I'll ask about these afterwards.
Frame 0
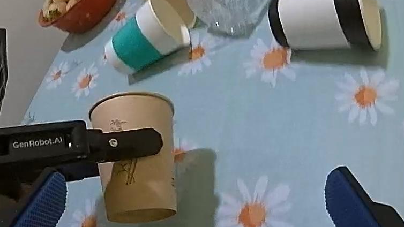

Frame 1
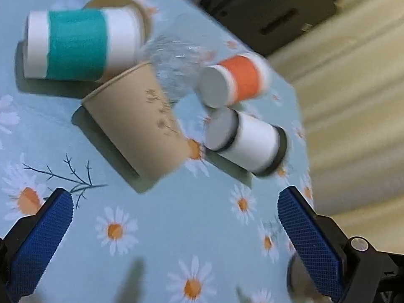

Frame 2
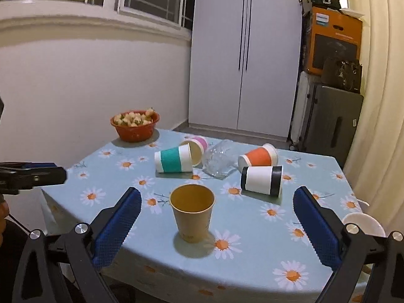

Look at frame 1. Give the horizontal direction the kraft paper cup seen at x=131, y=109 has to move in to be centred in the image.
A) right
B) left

A

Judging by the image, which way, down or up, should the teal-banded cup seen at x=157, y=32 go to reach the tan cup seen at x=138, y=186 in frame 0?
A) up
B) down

B

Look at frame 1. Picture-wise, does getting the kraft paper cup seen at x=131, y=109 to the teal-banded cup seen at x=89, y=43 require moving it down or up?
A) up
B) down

A

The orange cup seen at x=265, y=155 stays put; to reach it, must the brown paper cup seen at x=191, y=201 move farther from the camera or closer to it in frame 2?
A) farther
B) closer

A

